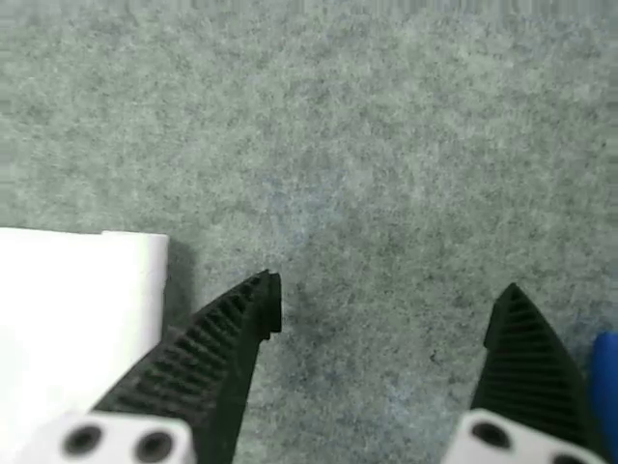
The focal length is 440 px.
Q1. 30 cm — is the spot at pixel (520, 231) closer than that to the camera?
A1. Yes.

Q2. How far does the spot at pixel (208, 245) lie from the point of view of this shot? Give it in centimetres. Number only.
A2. 13.5

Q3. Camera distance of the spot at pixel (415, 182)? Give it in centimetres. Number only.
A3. 13.2

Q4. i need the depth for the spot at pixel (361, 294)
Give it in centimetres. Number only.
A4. 13.3

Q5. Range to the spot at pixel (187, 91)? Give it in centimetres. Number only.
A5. 13.5

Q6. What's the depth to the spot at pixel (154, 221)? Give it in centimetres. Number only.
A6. 13.6

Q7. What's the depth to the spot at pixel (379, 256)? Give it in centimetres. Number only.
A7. 13.2

